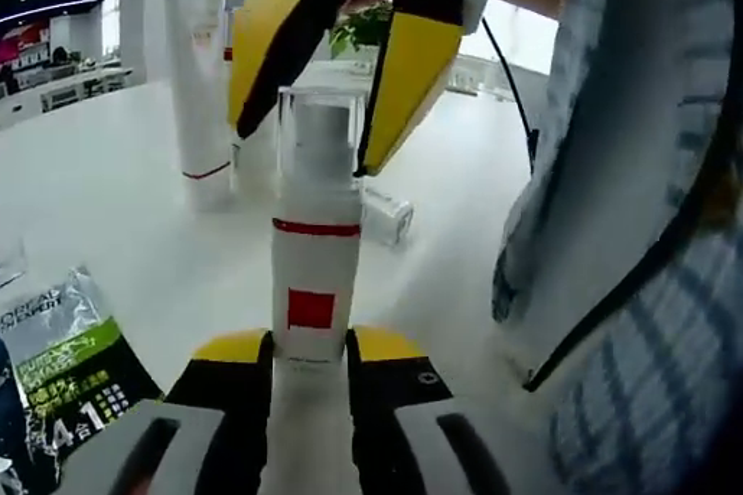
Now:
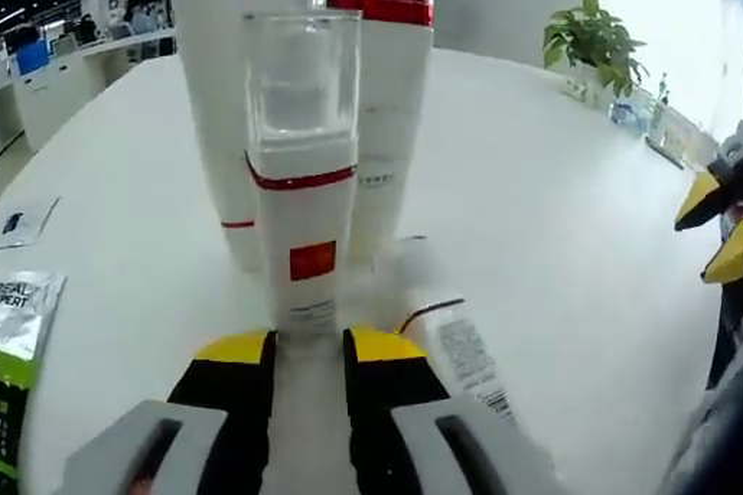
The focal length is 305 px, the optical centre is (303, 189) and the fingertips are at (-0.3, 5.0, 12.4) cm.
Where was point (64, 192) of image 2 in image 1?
[22, 232]
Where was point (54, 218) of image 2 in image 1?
[31, 248]
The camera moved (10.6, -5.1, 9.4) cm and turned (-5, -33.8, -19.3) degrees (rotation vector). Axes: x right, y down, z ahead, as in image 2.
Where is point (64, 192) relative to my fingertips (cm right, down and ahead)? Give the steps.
Match in image 1: (22, 232)
Lens distortion: too large to triangulate
Estimated depth ≈ 21.0 cm
Right of the camera ≈ -21.4 cm
Down from the camera ≈ 0.3 cm
From the fingertips = (right, down, depth) - fingertips = (-21.4, 0.3, 21.0) - (-0.3, 5.0, 12.4) = (-21.1, -4.7, 8.6) cm
If I closed now, would that point be between the fingertips? no
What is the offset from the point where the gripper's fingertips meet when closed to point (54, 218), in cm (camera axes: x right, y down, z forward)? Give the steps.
Match in image 1: (31, 248)
Lens distortion: large, but it has little effect on this depth
With the camera's turn undone = (31, 248) rotated by (5, 33.8, 19.3) degrees = (260, 166)
Disparity in x = 260 - 54 = 206 px
Pixels from centre = 260 - 303 = -43 px
Depth = (focal length * move right - pixels from centre * move ahead) / disparity = (305 * 10.6 - (-43) * 9.4) / 206 = (3233 - (-404.2)) / 206 = 3637.2 / 206 = 17.7 cm
Right of the camera ≈ -19.4 cm
Down from the camera ≈ 2.2 cm
From the fingertips = (right, down, depth) - fingertips = (-19.4, 2.2, 17.7) - (-0.3, 5.0, 12.4) = (-19.1, -2.8, 5.3) cm
If I closed now, would that point be between the fingertips? no
